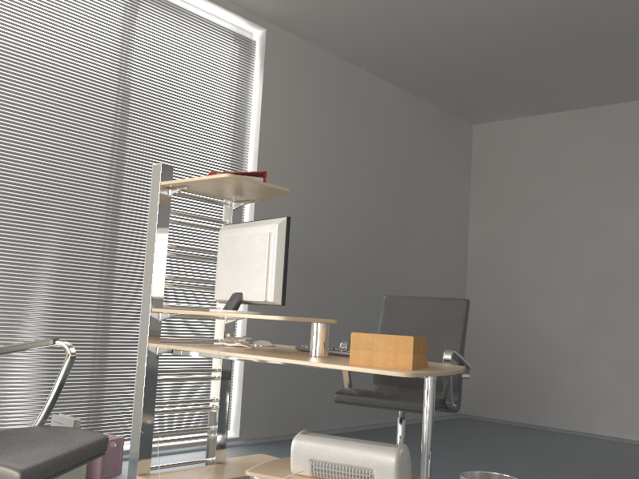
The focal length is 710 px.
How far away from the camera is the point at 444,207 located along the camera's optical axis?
6987 millimetres

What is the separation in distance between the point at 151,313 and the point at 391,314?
141 cm

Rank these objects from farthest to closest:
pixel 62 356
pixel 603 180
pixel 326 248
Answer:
pixel 603 180, pixel 326 248, pixel 62 356

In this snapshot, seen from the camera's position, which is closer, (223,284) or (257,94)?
(223,284)

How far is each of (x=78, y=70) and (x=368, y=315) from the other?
311cm

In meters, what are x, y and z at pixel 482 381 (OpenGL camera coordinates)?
(1.61, -1.40, -7.06)

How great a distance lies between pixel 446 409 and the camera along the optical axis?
3.50m

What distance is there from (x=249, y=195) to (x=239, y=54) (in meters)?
1.92

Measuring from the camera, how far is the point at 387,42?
5.41 metres

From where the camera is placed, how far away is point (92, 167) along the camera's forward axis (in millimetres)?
4055

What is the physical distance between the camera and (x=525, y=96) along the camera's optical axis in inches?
256

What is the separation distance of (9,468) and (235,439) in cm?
343

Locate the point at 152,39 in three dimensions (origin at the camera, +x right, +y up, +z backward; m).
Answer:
(-1.04, 1.24, -4.41)

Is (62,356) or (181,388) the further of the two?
(181,388)

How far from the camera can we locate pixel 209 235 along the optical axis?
4.73 meters

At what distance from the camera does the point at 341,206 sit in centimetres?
573

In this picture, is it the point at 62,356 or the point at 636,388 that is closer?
the point at 62,356

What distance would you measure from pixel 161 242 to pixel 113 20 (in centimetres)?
167

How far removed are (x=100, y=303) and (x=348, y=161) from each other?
8.28 feet

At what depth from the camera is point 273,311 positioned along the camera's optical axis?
16.7 feet

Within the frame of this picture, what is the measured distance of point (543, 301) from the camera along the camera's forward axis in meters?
6.77

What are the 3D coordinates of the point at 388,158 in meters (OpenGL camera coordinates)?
(0.60, 0.71, -6.27)

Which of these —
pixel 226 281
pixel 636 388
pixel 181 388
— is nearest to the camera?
pixel 226 281
